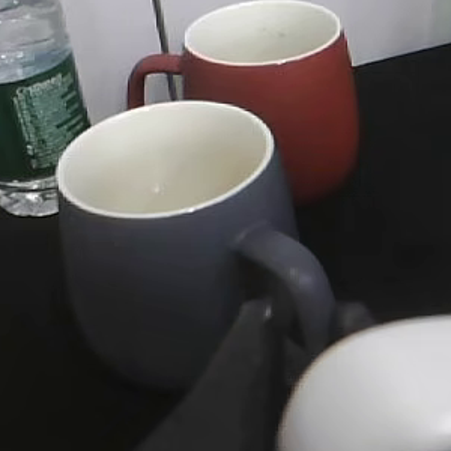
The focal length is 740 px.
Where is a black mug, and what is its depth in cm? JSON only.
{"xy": [178, 229], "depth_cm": 23.8}
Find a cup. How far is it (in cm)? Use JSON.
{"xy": [298, 84], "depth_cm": 33.0}
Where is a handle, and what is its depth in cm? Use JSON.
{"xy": [161, 62], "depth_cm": 37.3}
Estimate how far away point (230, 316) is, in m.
0.257
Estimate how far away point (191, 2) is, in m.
0.438
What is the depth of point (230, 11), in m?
0.385
